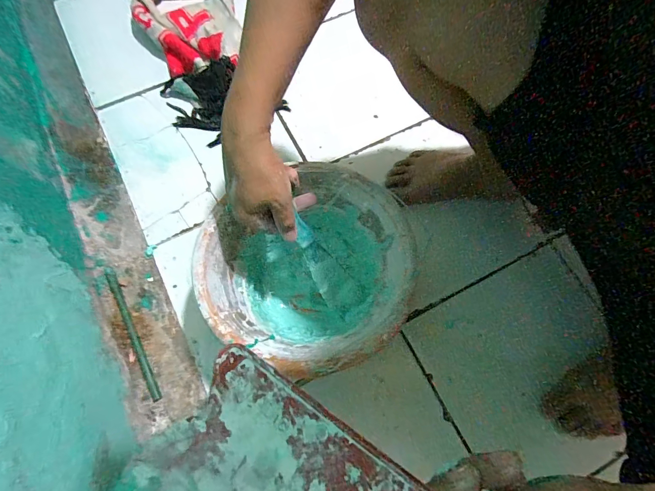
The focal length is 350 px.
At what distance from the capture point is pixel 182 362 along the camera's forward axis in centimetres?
53.1

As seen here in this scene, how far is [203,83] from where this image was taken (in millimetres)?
639

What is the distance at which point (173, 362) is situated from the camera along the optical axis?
0.530 metres

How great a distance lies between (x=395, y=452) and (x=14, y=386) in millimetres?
441

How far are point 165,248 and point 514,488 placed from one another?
558 millimetres

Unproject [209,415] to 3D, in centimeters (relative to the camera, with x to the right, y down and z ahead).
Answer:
(-7.6, 10.9, 22.8)

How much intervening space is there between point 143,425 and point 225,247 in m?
0.283

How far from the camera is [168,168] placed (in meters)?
0.629

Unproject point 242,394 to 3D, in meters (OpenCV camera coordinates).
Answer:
(-0.054, 0.094, 0.225)

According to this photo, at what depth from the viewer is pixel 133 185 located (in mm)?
618

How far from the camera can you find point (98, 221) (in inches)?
23.45

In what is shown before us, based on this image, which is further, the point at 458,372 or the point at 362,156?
the point at 362,156

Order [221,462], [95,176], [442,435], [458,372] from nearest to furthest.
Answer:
[221,462] < [442,435] < [458,372] < [95,176]

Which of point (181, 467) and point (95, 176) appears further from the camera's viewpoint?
point (95, 176)

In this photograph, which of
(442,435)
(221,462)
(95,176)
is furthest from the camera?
(95,176)

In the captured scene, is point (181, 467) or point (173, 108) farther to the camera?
point (173, 108)

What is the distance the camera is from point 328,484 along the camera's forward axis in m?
0.183

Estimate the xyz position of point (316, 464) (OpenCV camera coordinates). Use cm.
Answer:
(-0.6, 11.7, 18.9)

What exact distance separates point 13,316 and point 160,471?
26.2cm

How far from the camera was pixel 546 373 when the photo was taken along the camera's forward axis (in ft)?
1.682

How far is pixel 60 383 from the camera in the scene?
1.235 feet

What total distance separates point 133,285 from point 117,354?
0.108m

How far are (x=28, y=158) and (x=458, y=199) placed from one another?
2.253ft
